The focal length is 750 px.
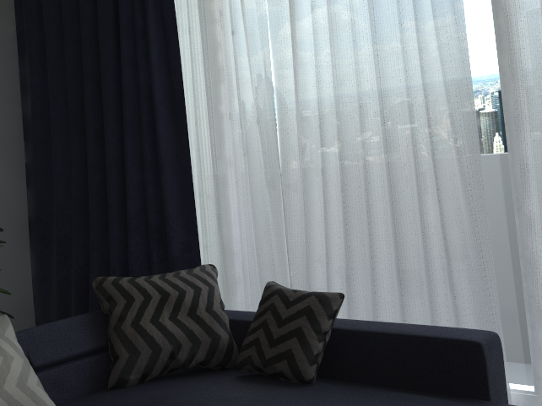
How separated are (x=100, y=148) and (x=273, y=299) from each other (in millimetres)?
2067

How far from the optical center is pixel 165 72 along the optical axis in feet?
14.5

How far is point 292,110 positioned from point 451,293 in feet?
4.05

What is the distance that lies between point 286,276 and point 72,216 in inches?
68.4

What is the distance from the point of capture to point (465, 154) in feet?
11.2

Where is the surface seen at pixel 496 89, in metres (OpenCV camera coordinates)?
(1.03, -0.51, 3.39)

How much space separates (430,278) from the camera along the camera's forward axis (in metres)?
3.56

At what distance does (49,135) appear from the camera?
5153mm

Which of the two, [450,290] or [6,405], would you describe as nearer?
[6,405]

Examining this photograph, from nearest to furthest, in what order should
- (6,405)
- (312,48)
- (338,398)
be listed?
(6,405) → (338,398) → (312,48)

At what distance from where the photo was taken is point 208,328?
331cm

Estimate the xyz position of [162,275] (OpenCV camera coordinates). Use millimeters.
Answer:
(-493, 326, 3436)

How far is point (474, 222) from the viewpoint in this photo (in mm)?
3411

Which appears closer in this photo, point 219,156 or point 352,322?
point 352,322

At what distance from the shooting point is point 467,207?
3.43 meters

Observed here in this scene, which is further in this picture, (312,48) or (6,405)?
(312,48)

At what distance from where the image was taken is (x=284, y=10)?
393 centimetres

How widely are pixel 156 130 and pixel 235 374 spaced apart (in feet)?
5.65

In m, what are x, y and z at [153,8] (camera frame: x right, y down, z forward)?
(-0.71, -1.17, 4.40)

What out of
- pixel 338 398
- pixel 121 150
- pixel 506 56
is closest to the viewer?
pixel 338 398

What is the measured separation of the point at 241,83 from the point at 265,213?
73 cm

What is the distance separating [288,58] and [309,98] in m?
0.26

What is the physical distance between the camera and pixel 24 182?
17.4 ft
